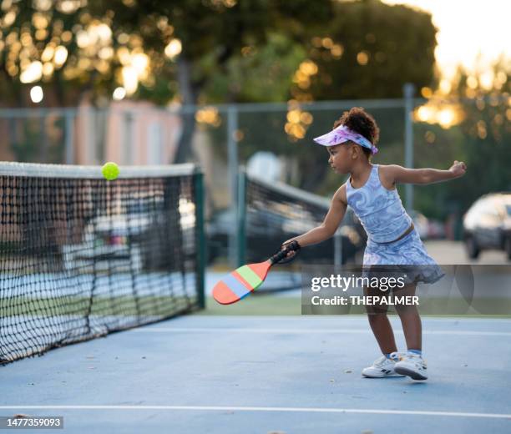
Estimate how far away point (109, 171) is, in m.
9.023
